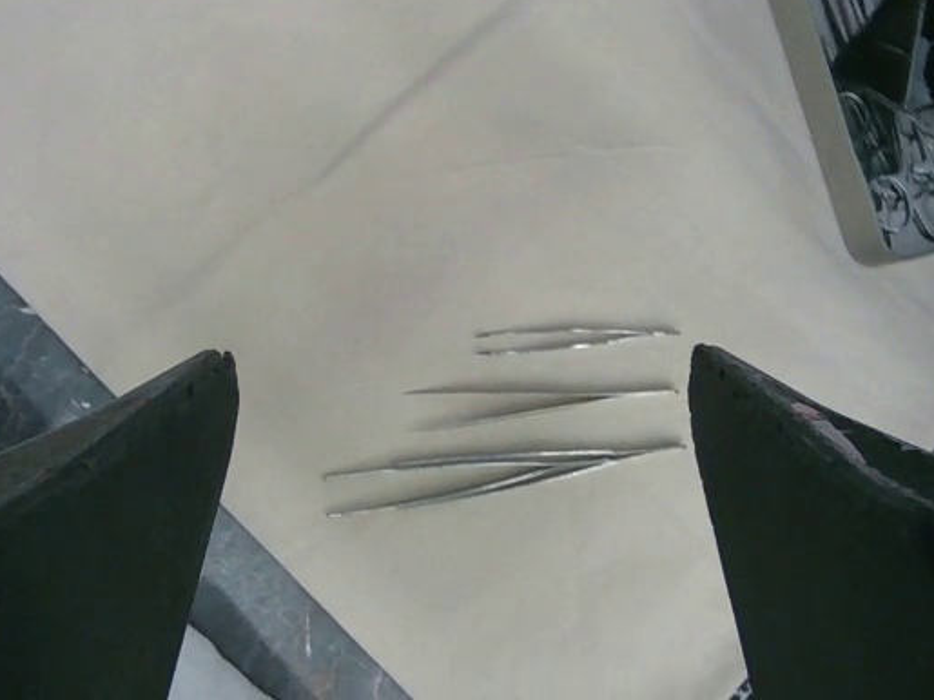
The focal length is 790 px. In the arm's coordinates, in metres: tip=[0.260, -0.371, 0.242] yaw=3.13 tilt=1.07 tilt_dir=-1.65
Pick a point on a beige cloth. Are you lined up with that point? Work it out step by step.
Beige cloth: at (330, 93)
Where the gripper would land, going straight down: (412, 393)
Offset right in the picture ~ -0.040 m
Offset up in the picture ~ 0.144 m
Picture right, in the arm's axes = (cos(yaw), sin(yaw)) = (cos(3.13), sin(3.13)) = (-1.000, 0.012)
Picture up, in the arm's axes = (-sin(yaw), cos(yaw)) = (-0.012, -1.000)
Move = offset right * picture right + offset up * picture up = -0.040 * (-1.000, 0.012) + 0.144 * (-0.012, -1.000) = (0.038, -0.144) m
New position = tip + move = (0.260, -0.371) + (0.038, -0.144) = (0.298, -0.515) m
Distance to move = sqrt(0.038**2 + (-0.144)**2) = 0.149 m
Lined up (within 0.02 m)? 0.149 >= 0.02, so no
